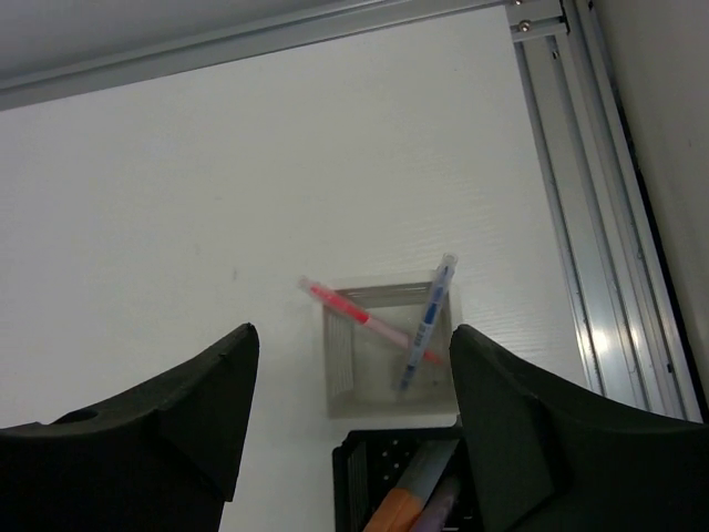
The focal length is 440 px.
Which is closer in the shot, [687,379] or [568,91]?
[687,379]

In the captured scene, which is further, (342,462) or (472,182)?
(472,182)

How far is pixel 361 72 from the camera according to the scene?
0.403 meters

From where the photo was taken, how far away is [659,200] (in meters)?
0.356

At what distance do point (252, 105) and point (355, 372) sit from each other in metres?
0.267

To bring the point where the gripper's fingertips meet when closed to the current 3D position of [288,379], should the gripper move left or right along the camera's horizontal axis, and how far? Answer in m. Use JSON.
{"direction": "left", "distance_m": 0.058}

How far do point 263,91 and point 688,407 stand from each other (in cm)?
44.6

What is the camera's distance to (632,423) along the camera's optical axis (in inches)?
2.65

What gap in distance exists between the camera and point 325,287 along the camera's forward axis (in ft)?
0.841

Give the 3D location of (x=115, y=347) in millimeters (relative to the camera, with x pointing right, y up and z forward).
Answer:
(-221, -68, 387)

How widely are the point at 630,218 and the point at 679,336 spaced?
0.327 ft

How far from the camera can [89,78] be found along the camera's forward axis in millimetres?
455

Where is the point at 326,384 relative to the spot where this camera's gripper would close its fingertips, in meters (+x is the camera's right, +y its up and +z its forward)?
(-0.018, -0.044, 0.104)

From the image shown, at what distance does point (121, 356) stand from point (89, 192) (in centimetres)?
16.7

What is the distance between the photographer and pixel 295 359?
1.182ft

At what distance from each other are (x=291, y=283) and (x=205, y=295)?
7.9 cm

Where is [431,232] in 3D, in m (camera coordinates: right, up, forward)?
(0.057, 0.033, 0.364)

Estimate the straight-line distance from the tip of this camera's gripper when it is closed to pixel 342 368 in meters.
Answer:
0.158

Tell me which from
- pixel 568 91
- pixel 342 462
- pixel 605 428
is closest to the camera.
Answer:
pixel 605 428

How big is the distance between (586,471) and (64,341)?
17.84 inches

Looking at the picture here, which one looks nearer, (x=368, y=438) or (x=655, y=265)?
(x=368, y=438)

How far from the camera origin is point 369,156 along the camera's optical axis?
0.385 meters

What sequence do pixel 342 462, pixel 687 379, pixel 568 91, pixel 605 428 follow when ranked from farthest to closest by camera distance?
pixel 568 91, pixel 687 379, pixel 342 462, pixel 605 428

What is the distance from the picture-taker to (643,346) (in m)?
0.332

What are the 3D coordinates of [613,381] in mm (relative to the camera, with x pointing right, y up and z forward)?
(189, -83, 326)

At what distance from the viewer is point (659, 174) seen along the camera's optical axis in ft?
1.157

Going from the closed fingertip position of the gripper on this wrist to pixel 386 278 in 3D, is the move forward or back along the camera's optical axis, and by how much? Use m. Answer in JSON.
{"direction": "forward", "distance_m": 0.107}
